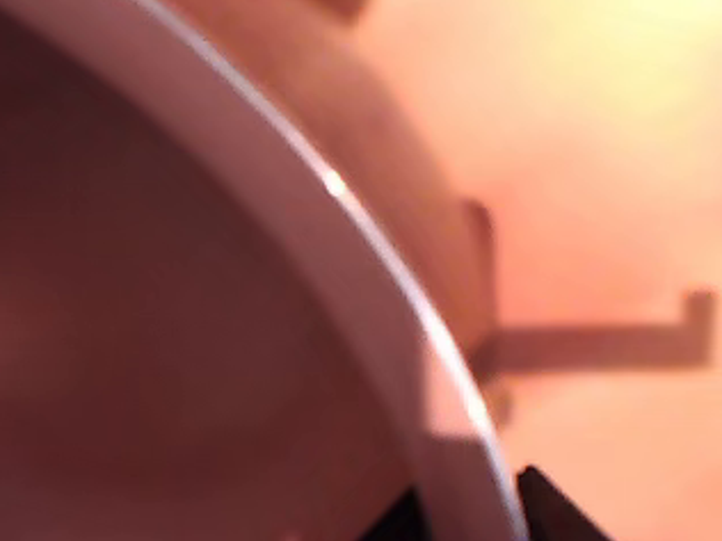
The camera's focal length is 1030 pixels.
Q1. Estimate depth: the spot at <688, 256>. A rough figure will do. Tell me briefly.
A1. Maybe 19 cm.

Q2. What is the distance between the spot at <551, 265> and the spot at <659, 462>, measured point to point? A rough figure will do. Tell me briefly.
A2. approx 5 cm

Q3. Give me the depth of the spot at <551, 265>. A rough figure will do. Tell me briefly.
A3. 20 cm, roughly.

